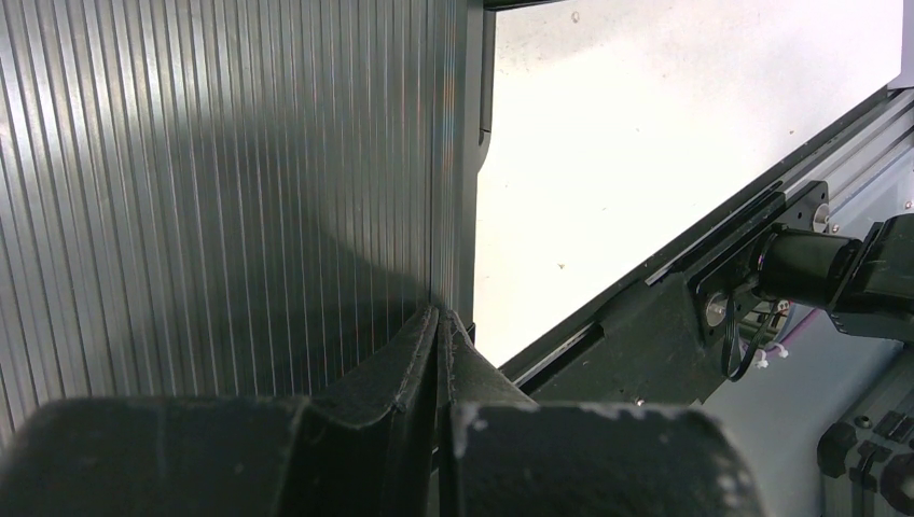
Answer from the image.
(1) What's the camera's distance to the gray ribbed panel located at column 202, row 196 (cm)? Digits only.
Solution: 11.8
